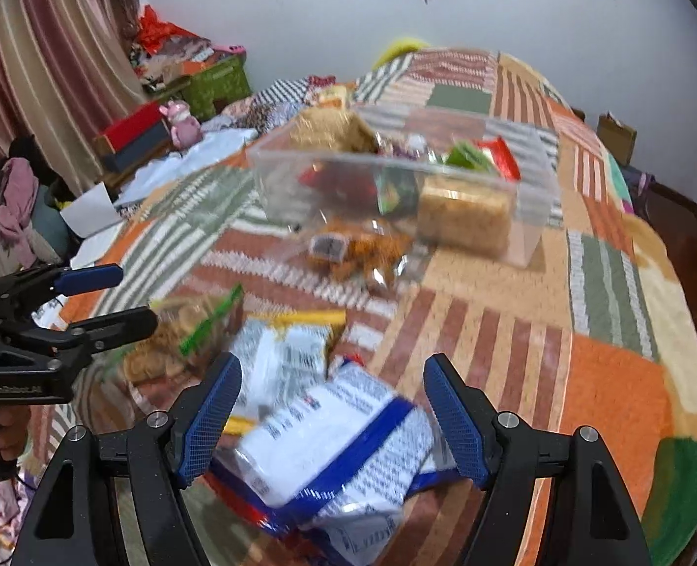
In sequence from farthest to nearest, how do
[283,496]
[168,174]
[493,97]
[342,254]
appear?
[168,174], [493,97], [342,254], [283,496]

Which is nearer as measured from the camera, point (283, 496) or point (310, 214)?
point (283, 496)

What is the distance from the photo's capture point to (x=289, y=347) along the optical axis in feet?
0.524

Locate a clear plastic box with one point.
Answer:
(290,193)

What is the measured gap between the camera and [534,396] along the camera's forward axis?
0.145m

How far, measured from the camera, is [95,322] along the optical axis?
0.365ft

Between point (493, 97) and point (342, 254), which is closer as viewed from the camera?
point (342, 254)

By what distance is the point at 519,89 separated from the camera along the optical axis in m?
0.441

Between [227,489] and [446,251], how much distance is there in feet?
0.715

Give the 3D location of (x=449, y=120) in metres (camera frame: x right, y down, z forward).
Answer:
(0.117, -0.184, 0.297)

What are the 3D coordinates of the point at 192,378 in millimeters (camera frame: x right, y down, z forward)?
(-100, 62, 171)

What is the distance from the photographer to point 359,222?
0.739 ft

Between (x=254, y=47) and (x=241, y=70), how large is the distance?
0.553ft

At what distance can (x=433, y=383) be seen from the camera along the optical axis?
105mm

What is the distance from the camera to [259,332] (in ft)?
0.551

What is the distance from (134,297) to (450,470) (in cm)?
30.2

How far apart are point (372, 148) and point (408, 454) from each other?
23.4cm

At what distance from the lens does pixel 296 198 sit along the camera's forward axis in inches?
10.37
